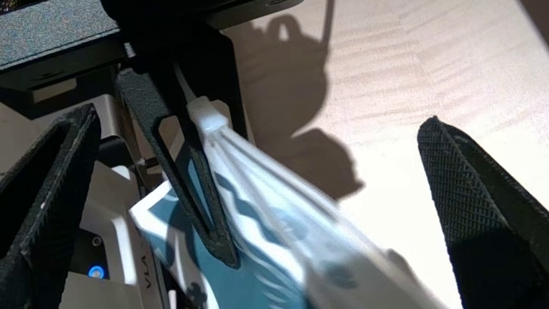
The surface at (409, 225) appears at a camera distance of 32.3 cm.
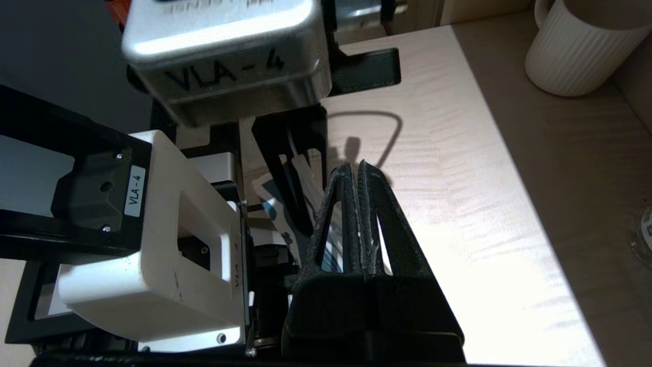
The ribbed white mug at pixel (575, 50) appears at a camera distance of 34.1 cm.
